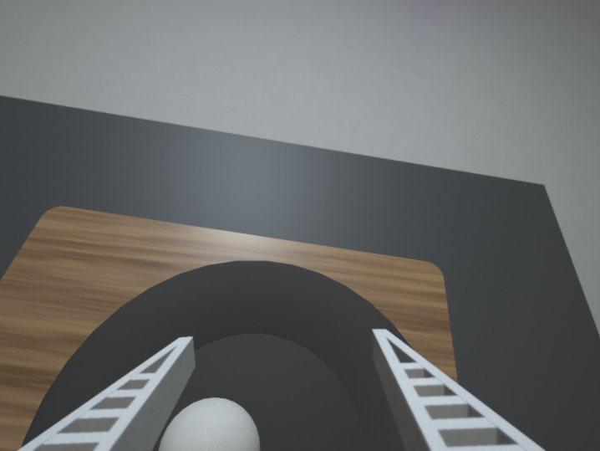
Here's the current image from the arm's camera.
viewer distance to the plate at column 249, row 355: 23.0 cm.
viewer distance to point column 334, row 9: 237.9 cm.
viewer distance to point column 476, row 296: 27.8 cm.
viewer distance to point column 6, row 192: 28.3 cm.
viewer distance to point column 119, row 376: 20.9 cm.
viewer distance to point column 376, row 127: 175.0 cm.
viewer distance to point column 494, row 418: 8.4 cm.
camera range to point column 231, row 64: 190.6 cm.
